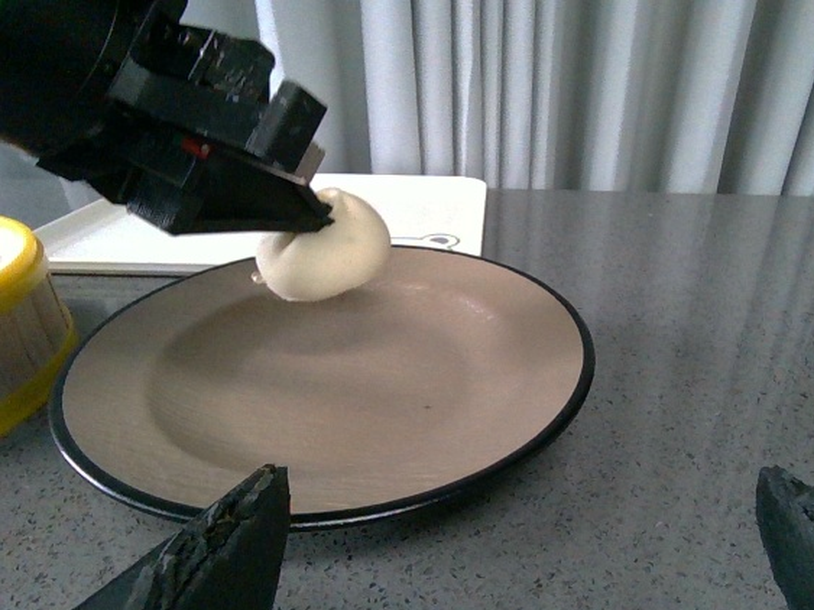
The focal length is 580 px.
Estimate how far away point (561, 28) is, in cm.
57.3
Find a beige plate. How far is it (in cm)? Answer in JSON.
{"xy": [396, 389], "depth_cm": 27.1}
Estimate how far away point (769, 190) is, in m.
0.66
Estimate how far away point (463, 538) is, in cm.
21.6
